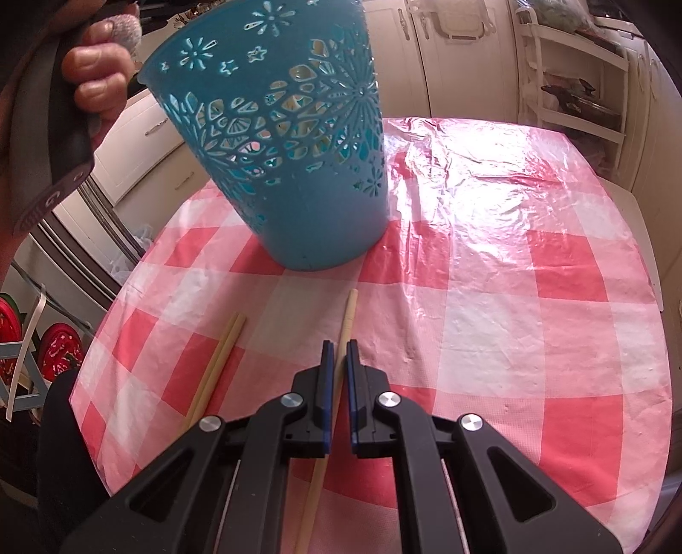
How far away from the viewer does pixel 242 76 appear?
6.9 cm

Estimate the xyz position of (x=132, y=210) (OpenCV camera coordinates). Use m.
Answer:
(-0.909, -0.328, 0.838)

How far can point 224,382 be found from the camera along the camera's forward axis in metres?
0.137

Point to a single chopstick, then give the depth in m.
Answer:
(346, 318), 0.143 m

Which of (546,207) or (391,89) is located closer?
(546,207)

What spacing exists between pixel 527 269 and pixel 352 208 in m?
0.110

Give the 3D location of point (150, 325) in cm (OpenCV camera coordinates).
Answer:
(-16.8, 3.6, 18.5)

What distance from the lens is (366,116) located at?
0.356 ft

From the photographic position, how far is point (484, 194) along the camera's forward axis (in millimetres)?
173

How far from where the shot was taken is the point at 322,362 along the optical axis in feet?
0.338

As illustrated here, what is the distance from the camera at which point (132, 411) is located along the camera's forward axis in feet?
0.439

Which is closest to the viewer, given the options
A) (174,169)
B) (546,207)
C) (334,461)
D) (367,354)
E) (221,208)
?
(334,461)

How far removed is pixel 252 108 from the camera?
8.1cm

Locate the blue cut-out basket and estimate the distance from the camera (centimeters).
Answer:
(290, 141), 9.8 centimeters

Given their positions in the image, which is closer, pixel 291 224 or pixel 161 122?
pixel 291 224

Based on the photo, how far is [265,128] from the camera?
90mm

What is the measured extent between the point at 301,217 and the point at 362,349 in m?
0.075

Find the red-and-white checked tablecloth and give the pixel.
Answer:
[490, 298]

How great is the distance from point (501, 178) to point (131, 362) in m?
0.353

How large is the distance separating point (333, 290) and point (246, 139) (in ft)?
0.323
